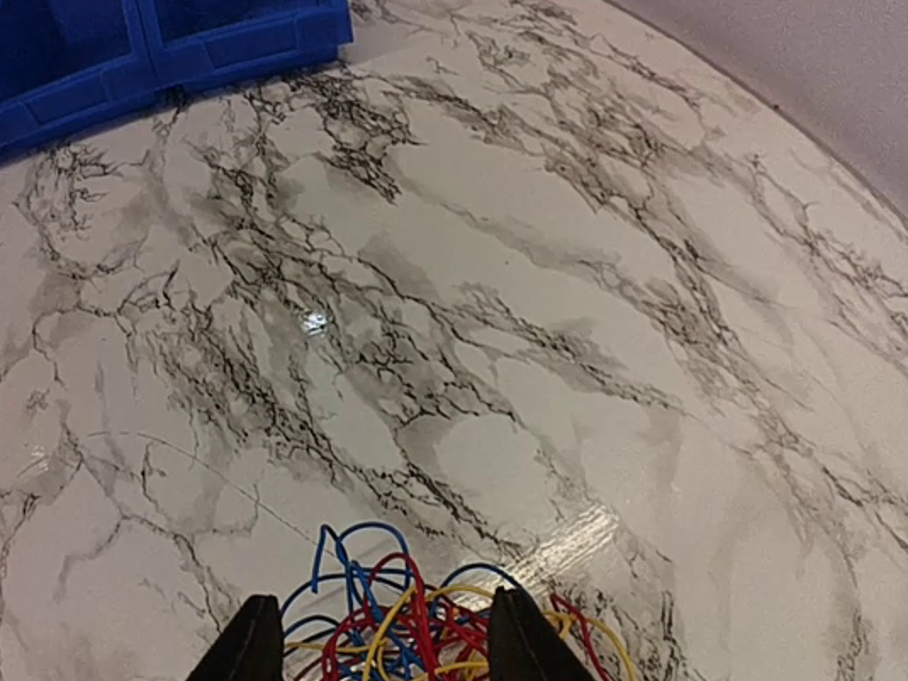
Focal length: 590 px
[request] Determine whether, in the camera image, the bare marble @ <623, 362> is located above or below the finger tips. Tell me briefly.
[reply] In the camera image, the bare marble @ <623, 362> is above the finger tips.
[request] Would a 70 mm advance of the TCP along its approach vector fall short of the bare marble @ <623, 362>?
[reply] yes
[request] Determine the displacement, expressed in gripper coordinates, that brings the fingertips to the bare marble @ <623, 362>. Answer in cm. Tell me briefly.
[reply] Move 11.8 cm right, 4.7 cm down and 17.2 cm forward.
